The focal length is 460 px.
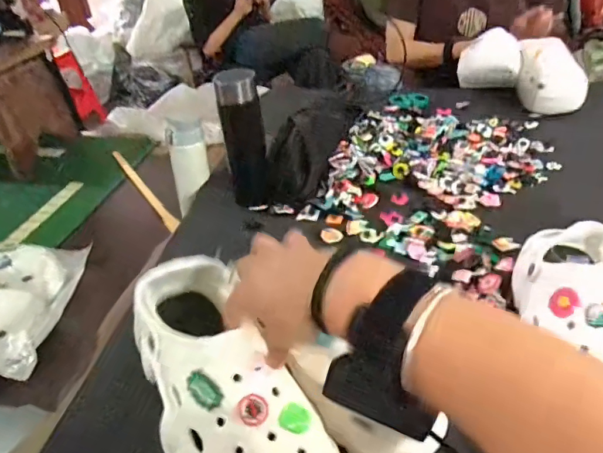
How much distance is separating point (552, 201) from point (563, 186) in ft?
0.157

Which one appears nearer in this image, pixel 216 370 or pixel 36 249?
pixel 216 370

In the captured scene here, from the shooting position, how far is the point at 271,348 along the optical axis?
1.280ft

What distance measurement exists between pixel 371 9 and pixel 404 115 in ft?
5.650

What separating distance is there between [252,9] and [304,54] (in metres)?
0.392

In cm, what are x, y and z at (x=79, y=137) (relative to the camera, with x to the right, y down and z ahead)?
(-61.4, -24.8, 128.4)

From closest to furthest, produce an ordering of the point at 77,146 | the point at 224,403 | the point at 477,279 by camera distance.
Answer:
the point at 224,403, the point at 477,279, the point at 77,146

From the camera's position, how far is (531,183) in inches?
28.97

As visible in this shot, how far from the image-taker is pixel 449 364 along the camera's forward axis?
23.5 cm

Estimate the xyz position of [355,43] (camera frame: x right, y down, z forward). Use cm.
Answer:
(30.1, -101.2, 255.9)

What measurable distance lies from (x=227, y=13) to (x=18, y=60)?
1.380 meters

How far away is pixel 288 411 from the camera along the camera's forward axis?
0.374m

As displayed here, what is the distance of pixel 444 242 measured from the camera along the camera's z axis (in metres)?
0.624

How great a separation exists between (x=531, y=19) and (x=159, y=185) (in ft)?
3.140

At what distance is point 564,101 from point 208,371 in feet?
2.824

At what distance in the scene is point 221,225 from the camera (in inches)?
30.12

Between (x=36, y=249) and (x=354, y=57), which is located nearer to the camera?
(x=36, y=249)

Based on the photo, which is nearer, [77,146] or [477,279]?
[477,279]

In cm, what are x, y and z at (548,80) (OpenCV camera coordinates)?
(47.9, -28.2, 89.6)

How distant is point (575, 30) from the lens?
207.4 cm

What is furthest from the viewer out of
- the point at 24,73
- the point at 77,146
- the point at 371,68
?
the point at 371,68

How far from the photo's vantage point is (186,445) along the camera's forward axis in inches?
14.87

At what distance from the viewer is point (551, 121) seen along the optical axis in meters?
0.883
